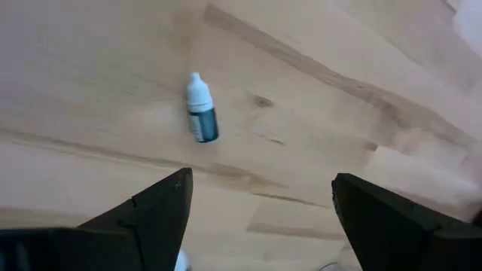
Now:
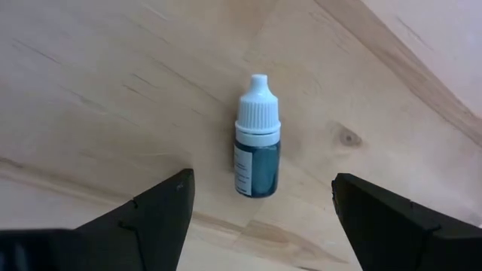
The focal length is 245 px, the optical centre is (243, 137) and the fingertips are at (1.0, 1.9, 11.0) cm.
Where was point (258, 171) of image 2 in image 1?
[205, 126]
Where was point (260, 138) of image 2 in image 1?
[201, 107]
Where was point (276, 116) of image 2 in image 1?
[208, 94]
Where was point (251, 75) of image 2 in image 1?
[189, 73]
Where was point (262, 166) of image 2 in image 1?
[206, 123]
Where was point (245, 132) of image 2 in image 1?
[192, 105]
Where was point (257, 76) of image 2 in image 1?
[193, 73]
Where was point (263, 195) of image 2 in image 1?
[211, 140]
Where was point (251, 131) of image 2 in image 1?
[195, 104]
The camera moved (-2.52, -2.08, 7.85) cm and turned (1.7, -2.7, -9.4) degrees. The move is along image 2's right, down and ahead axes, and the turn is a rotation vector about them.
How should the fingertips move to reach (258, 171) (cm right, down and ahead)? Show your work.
In image 1: (205, 126)
Lens distortion: small
Corrected for the turn = (205, 126) rotated by (-1.7, 2.7, 9.4) degrees = (218, 128)
Disparity in y = 128 − 171 = -43 px
Pixels from centre = 128 − 137 = -9 px
Depth = (focal length × move down − pixels from centre × move ahead) / disparity = (245 × (-2.08) − (-9) × 7.85) / (-43) = (-509.6 − (-70.65)) / (-43) = -438.95 / (-43) = 10.2 cm
Right of the camera = (x − centre x) × depth / focal length = (258 − 243) × 10.2 / 245 = 0.6 cm
Down from the camera = (y − centre y) × depth / focal length = (171 − 137) × 10.2 / 245 = 1.4 cm
From the fingertips = (right, down, depth) − fingertips = (0.6, 1.4, 10.2) − (1.0, 1.9, 11.0) = (-0.4, -0.5, -0.8) cm
Between the fingers? yes
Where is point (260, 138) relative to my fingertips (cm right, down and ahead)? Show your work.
In image 1: (201, 107)
Lens distortion: small
Corrected for the turn = (201, 107) rotated by (-1.7, 2.7, 9.4) degrees = (218, 109)
Disparity in x = 218 − 260 = -42 px
Pixels from centre = 218 − 243 = -25 px
Depth = (focal length × move right − pixels from centre × move ahead) / disparity = (245 × (-2.52) − (-25) × 7.85) / (-42) = (-617.4 − (-196.25)) / (-42) = -421.15 / (-42) = 10.0 cm
Right of the camera = (x − centre x) × depth / focal length = (260 − 243) × 10.0 / 245 = 0.7 cm
Down from the camera = (y − centre y) × depth / focal length = (138 − 137) × 10.0 / 245 = 0.0 cm
From the fingertips = (right, down, depth) − fingertips = (0.7, 0.0, 10.0) − (1.0, 1.9, 11.0) = (-0.3, -1.9, -1.0) cm
Between the fingers? no
